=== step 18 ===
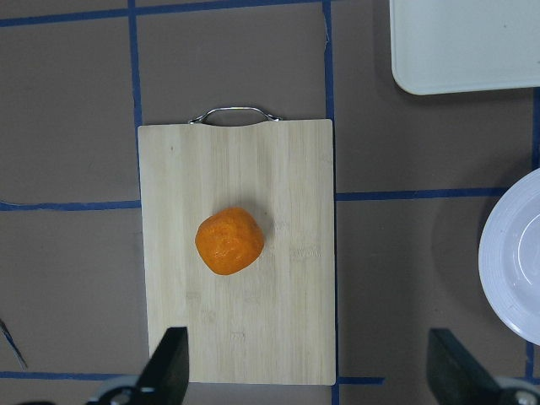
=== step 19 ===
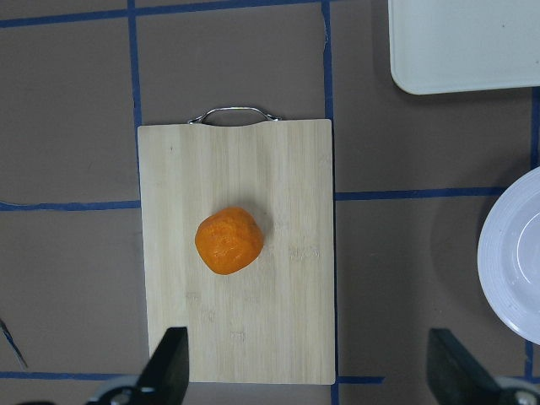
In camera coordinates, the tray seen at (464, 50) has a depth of 18 in.
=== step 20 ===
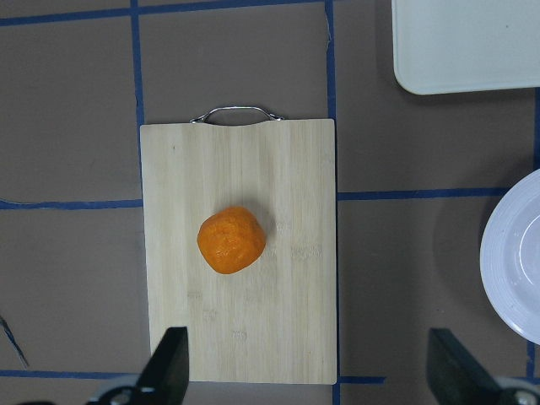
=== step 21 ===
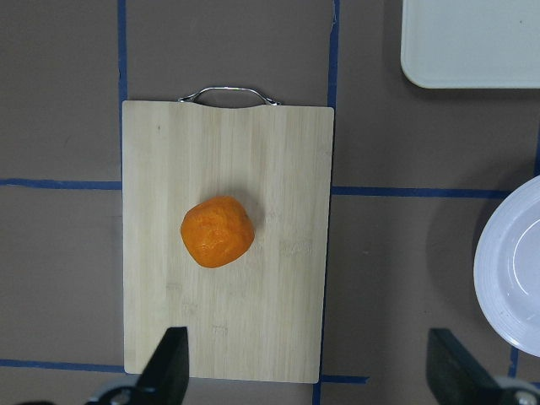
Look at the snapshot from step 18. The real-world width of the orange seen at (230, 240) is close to 3 in.
